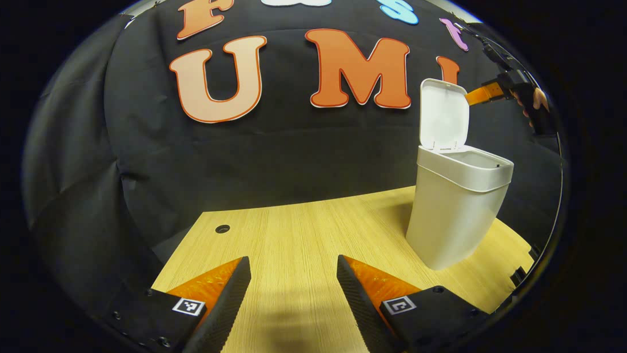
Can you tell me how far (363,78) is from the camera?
0.48 metres

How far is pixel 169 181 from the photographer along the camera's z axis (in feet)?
1.54

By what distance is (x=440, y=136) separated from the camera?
0.38 m

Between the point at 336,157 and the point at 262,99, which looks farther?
the point at 336,157

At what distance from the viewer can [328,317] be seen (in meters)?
0.26

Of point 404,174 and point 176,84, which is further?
point 404,174

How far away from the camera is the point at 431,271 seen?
334 millimetres

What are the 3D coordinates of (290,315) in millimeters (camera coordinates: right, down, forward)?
(-36, 318, 266)

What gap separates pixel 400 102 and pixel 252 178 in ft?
1.94

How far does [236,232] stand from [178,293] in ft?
1.68

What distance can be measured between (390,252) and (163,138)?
2.519 ft

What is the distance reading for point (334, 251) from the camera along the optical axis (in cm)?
45.4

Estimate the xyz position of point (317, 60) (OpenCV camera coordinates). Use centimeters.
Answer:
(2.3, -37.5, 42.9)

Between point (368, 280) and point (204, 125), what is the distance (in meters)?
0.55

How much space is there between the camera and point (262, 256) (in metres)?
0.44

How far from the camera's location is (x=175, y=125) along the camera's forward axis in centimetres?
41.5

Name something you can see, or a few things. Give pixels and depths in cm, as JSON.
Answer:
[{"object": "wooden desktop", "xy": [294, 240], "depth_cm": 50.4}]
